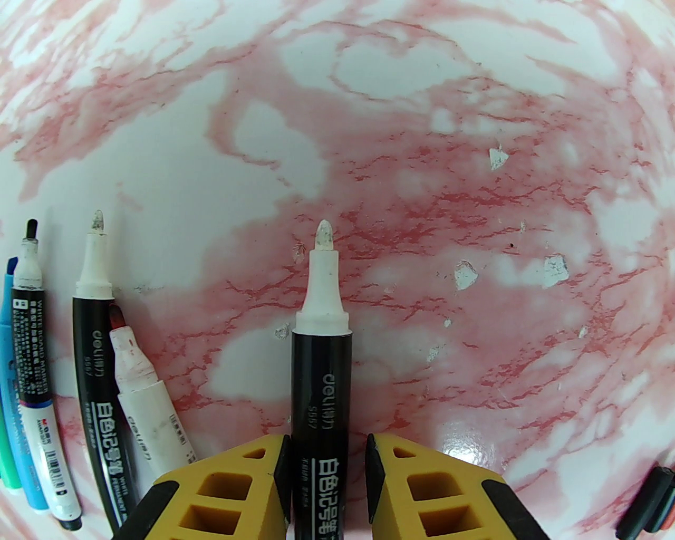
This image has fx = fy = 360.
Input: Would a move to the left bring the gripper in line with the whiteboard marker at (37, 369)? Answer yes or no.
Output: yes
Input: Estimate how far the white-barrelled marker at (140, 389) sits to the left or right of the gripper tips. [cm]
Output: From here, 4.6 cm left.
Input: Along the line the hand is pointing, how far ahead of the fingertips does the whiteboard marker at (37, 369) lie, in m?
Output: Approximately 0.007 m.
